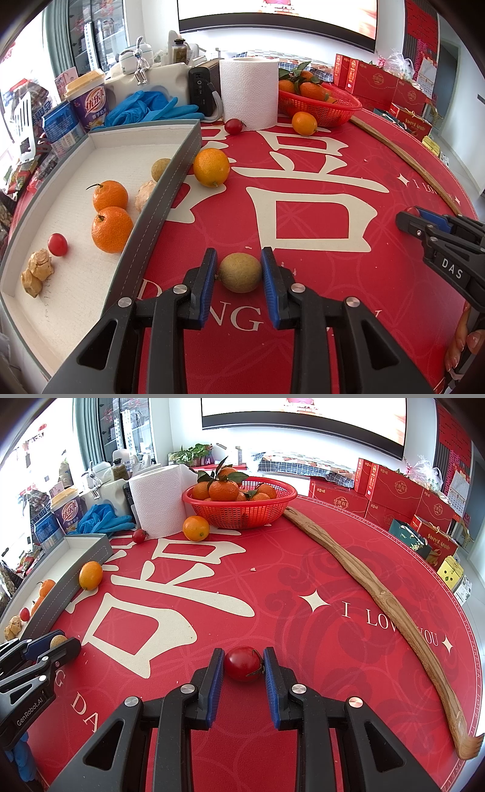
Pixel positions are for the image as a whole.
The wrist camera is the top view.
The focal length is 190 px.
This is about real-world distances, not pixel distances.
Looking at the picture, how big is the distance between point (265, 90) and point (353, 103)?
0.538 feet

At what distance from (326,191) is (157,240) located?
0.143 metres

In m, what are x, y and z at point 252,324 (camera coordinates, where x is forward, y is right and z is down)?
(0.089, 0.008, 0.066)

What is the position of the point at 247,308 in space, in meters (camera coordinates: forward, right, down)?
(0.096, 0.005, 0.058)

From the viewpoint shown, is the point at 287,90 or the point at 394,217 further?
the point at 287,90

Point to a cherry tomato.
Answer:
(57, 243)

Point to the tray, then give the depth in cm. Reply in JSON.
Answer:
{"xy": [157, 212], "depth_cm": 11.9}

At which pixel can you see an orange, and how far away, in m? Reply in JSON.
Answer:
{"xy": [211, 166], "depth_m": 0.138}

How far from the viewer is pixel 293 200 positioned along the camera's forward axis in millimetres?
145

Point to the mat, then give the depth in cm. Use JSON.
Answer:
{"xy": [318, 272], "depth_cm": 10.7}

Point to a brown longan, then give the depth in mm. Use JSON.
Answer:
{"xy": [240, 272], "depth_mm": 94}

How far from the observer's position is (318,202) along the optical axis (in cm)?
14.3

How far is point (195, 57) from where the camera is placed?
8.55 inches

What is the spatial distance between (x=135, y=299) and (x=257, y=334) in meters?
0.076

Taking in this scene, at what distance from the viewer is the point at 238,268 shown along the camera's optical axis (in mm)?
95

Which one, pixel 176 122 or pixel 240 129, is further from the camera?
pixel 240 129

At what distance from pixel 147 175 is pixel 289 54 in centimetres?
157.8

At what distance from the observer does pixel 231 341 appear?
83 millimetres

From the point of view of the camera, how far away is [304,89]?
201 millimetres

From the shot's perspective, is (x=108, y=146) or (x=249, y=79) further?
(x=108, y=146)

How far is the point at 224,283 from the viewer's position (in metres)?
0.099

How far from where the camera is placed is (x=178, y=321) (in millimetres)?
60
